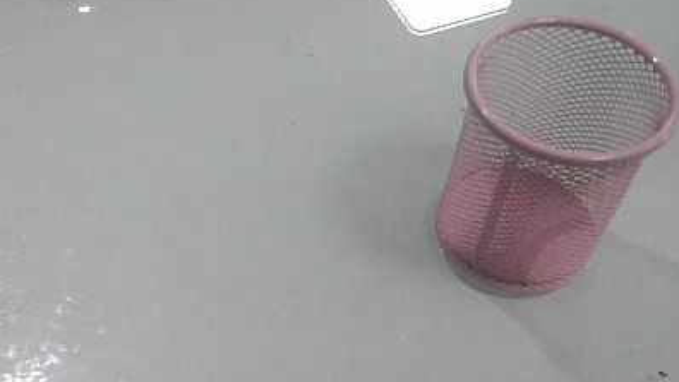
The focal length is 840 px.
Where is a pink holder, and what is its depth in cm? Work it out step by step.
Location: (573, 100)
Opposite edges: (468, 100), (621, 198)
Size in the image = √((621 − 468)² + (198 − 100)²) = 182 px
Real size ≈ 8.1 cm
Depth = focal length × real size / size in the image = 840 × 8.1 / 182 = 37.4 cm
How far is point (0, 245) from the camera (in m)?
0.435
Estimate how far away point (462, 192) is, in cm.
39.8
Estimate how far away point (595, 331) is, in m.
0.407
